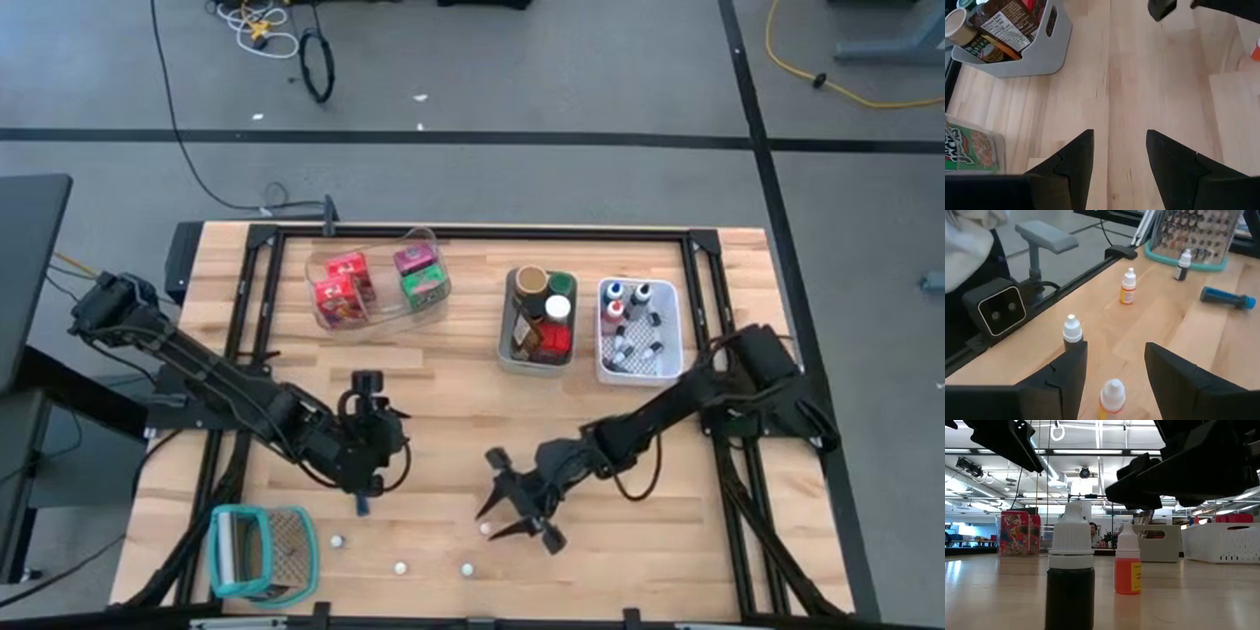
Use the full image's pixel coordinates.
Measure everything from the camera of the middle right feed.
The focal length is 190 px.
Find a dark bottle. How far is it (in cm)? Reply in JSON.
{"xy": [1071, 332], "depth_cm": 16.8}
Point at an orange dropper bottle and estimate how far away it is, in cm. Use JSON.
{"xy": [1112, 398], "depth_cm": 12.2}
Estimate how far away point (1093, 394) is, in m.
0.163
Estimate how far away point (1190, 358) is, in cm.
19.5
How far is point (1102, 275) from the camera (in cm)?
31.2
